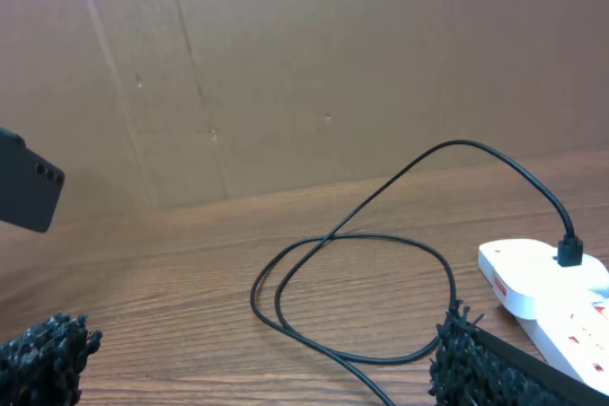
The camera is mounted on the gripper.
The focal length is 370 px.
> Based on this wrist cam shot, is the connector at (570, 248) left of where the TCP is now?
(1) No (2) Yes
1
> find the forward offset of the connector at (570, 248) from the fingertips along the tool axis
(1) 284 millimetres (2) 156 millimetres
2
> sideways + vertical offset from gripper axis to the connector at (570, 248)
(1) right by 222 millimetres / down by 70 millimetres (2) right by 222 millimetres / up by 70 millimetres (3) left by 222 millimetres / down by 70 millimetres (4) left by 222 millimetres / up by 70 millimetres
1
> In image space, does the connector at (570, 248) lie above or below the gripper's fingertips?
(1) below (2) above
2
